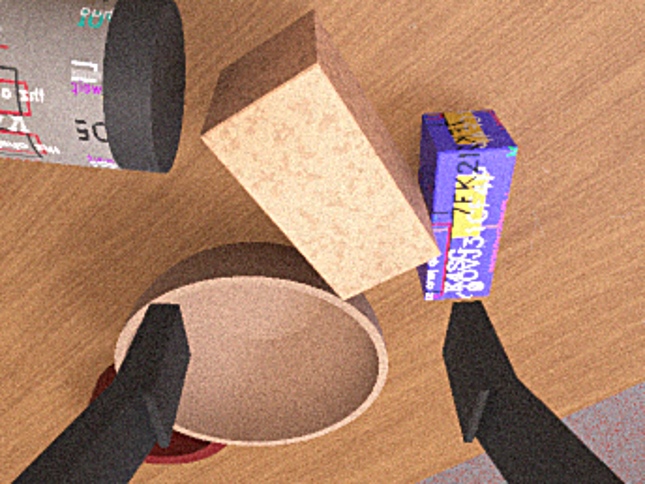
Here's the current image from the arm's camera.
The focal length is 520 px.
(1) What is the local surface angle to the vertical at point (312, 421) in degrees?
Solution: 5
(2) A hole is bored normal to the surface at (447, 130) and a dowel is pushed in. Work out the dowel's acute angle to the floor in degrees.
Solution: 0
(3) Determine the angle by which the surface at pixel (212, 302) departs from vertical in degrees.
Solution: 89
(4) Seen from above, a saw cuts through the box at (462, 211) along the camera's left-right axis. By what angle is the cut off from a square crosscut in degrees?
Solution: 1
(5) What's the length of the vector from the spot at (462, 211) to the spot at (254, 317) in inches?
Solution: 6
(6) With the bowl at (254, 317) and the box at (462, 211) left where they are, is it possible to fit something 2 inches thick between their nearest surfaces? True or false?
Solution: False.
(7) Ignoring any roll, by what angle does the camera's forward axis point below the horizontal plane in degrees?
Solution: 51
